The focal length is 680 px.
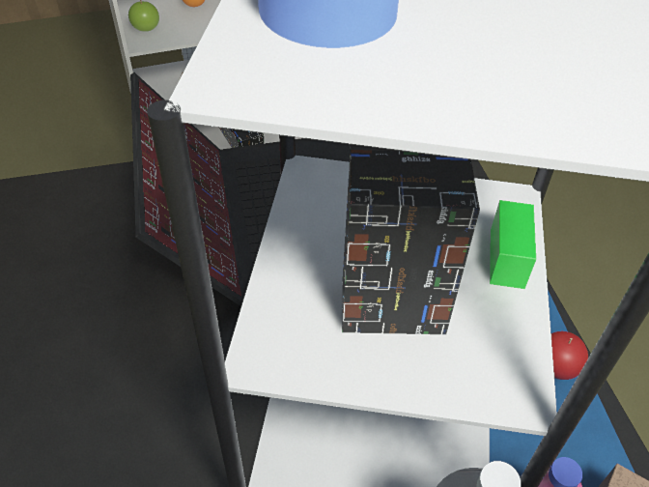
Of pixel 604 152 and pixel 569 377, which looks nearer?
pixel 604 152

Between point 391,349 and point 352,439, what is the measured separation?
0.290m

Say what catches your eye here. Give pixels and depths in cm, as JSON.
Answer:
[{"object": "box", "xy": [512, 244], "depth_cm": 62.3}]

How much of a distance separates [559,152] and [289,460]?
59.6 centimetres

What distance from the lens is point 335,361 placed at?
59.1 cm

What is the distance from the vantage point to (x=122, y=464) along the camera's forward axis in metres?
0.831

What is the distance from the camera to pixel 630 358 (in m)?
1.724

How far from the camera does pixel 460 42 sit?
413 millimetres

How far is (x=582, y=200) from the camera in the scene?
2.110 m

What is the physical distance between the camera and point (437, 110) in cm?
36.7

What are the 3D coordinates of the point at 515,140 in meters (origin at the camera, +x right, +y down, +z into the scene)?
(0.100, -0.054, 0.351)

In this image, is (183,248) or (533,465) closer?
(183,248)

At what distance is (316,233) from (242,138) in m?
1.213

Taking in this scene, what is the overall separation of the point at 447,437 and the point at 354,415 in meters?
0.120

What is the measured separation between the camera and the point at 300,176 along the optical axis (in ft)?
2.447

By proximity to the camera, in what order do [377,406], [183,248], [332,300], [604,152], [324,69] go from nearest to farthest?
[604,152]
[324,69]
[183,248]
[377,406]
[332,300]

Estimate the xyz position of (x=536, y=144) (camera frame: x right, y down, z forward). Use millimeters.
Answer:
(111, -52, 350)

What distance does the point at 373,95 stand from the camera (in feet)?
1.229
